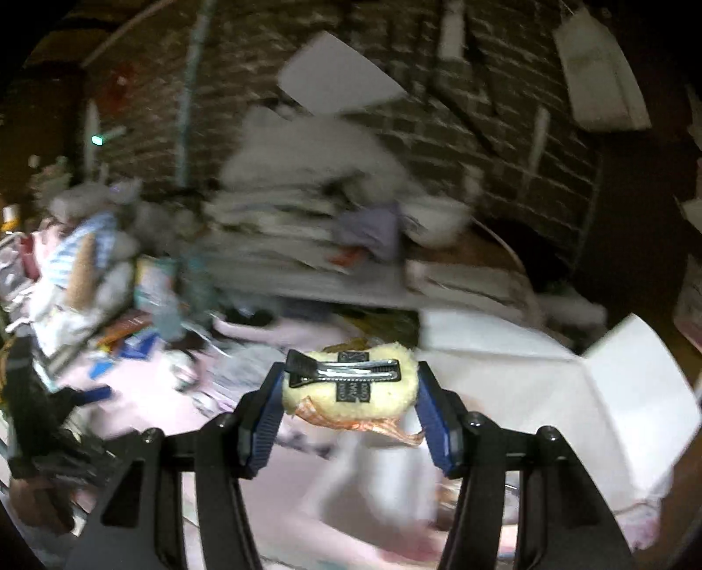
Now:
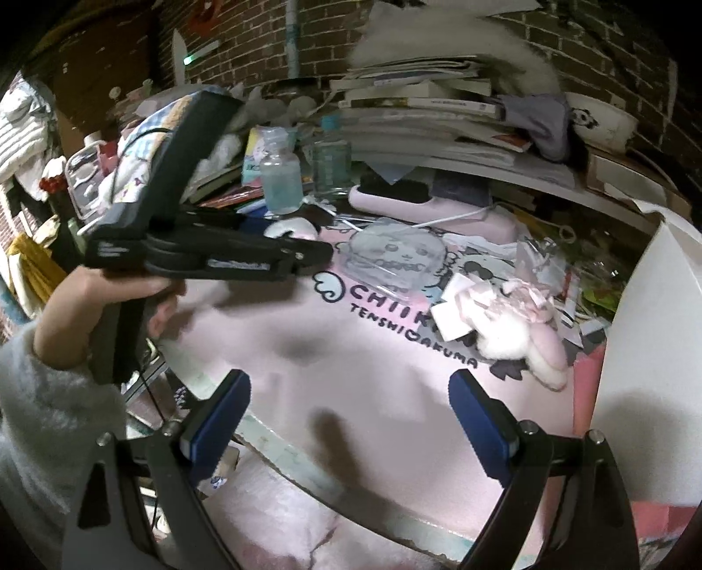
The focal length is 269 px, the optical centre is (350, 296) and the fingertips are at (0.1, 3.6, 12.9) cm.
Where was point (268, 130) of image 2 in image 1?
[152, 260]
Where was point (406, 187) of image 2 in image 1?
[257, 314]
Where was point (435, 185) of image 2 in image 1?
[283, 304]
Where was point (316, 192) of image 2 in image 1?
[193, 318]
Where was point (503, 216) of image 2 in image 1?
[336, 327]
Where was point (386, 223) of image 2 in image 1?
[244, 348]
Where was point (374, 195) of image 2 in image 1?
[234, 323]
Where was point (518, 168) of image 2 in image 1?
[345, 289]
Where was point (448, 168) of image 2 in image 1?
[288, 294]
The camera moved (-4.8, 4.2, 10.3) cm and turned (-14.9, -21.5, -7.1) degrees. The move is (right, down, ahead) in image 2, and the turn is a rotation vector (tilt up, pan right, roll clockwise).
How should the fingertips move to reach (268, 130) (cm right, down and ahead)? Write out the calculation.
Same point in image 1: (152, 260)
Lens distortion: too large to triangulate
Depth by eye ≈ 24.6 cm
Right of the camera ≈ -9.1 cm
Down from the camera ≈ -18.5 cm
Offset = (right, down, depth) - fingertips = (-9.1, -18.5, 24.6) - (0.1, 3.6, 12.9) = (-9.2, -22.1, 11.7) cm
Between the fingers? no
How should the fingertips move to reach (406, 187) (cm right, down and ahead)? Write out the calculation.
Same point in image 1: (257, 314)
Lens distortion: too large to triangulate
Depth by eye ≈ 27.7 cm
Right of the camera ≈ 6.2 cm
Down from the camera ≈ -12.1 cm
Offset = (right, down, depth) - fingertips = (6.2, -12.1, 27.7) - (0.1, 3.6, 12.9) = (6.1, -15.7, 14.8) cm
Between the fingers? no
